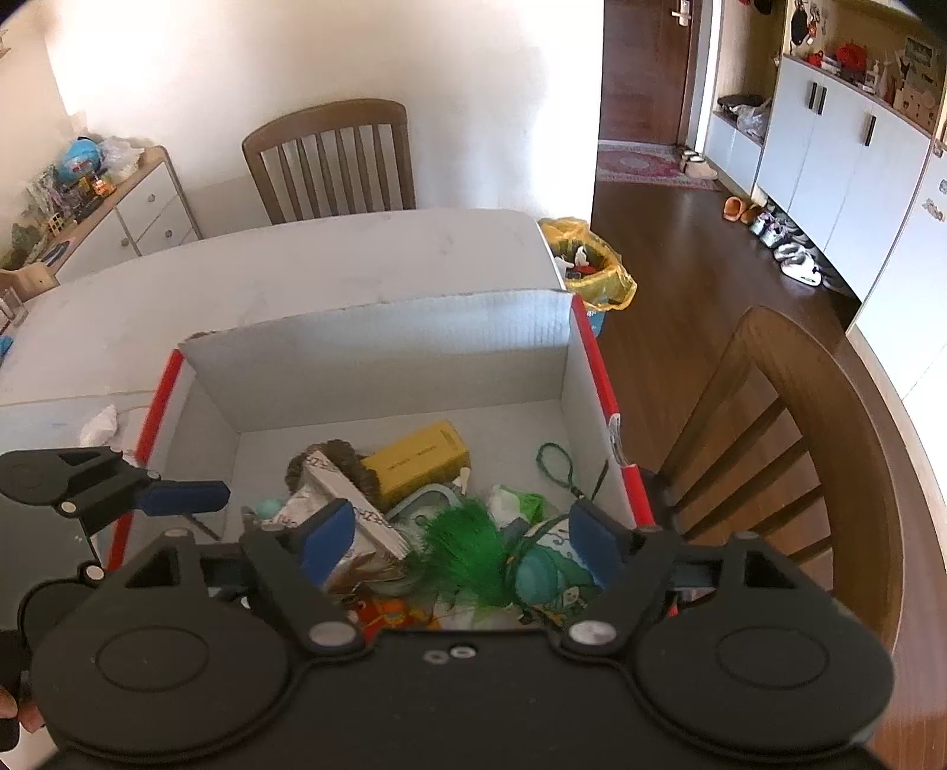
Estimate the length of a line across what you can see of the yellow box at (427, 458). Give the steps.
True size ≈ 5.8 cm
Edges: (379, 480), (463, 443)
Apparent size = √((463 - 379)² + (480 - 443)²) = 92 px
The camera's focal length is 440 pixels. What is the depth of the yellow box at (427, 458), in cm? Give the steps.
Depth = focal length × true size / apparent size = 440 × 5.8 / 92 = 27.7 cm
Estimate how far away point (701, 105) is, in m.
1.97
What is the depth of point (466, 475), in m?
0.28
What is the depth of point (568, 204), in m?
1.23
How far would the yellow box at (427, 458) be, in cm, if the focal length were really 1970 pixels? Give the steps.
Depth = focal length × true size / apparent size = 1970 × 5.8 / 92 = 124.2 cm
